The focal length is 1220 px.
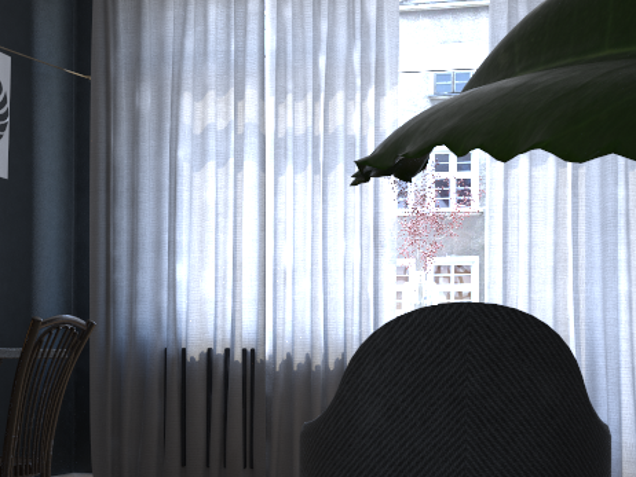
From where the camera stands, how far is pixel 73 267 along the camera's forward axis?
654 centimetres

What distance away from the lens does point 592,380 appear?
17.9 ft

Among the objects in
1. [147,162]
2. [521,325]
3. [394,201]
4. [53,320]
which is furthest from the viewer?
[147,162]

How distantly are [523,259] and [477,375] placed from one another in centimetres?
352

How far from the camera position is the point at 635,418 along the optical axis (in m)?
5.35

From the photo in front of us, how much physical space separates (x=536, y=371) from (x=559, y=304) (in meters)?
3.38

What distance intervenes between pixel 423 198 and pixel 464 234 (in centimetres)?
43

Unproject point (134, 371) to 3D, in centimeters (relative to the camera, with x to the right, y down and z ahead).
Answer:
(-93, 68, 621)

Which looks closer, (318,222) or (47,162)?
(318,222)

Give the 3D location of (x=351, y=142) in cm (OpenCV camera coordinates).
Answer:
(16, -45, 589)

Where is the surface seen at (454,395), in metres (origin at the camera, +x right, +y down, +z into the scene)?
(0.25, 0.28, 2.19)

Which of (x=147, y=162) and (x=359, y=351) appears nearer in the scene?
(x=359, y=351)

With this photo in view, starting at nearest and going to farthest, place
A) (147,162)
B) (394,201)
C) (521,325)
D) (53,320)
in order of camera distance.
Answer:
(521,325), (53,320), (394,201), (147,162)

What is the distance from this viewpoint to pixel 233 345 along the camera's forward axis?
600cm

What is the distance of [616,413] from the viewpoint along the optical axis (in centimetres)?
537

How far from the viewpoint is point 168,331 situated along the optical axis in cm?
614

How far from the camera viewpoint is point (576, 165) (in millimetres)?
5556

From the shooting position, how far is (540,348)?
221 cm

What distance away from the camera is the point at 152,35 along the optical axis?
20.7 ft

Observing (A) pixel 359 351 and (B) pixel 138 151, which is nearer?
(A) pixel 359 351

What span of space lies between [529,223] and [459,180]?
63 centimetres

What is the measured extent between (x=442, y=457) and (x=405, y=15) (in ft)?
14.5

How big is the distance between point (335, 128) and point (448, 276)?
93cm
